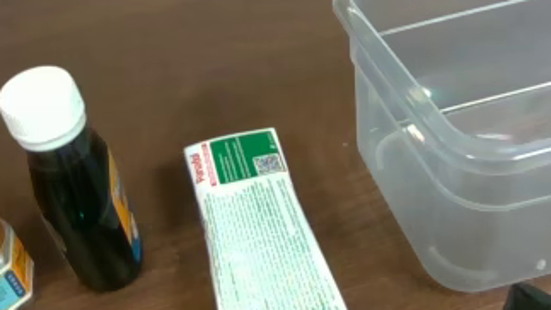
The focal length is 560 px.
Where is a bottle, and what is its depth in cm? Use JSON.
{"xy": [72, 166], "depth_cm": 22.1}
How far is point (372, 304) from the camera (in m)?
0.25
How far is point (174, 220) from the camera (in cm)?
30.0
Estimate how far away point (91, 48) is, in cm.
44.2
